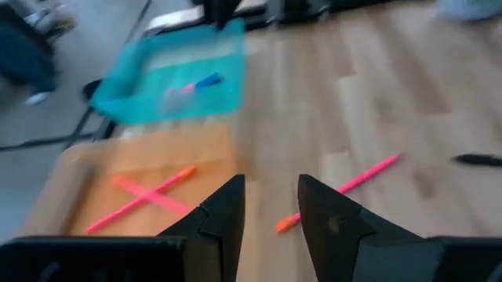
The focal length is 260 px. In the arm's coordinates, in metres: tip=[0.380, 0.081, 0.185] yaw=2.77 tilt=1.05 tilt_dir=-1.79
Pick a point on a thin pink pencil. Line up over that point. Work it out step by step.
Thin pink pencil: pixel (189, 171)
Going straight down, the gripper lands at: (312, 280)
Error right in the picture ≈ -0.155 m
Error up in the picture ≈ 0.149 m
Picture right, in the arm's axes = (cos(yaw), sin(yaw)) = (cos(2.77), sin(2.77)) = (-0.932, 0.363)
Picture up, in the arm's axes = (-sin(yaw), cos(yaw)) = (-0.363, -0.932)
Move = error right × picture right + error up × picture up = -0.155 × (-0.932, 0.363) + 0.149 × (-0.363, -0.932) = (0.090, -0.195) m
Target = tip + move = (0.380, 0.081) + (0.090, -0.195) = (0.470, -0.114) m
Length of the move = √(0.090² + (-0.195)²) = 0.215 m
Lined up already (within 0.02 m)? 0.215 ≥ 0.02, so no
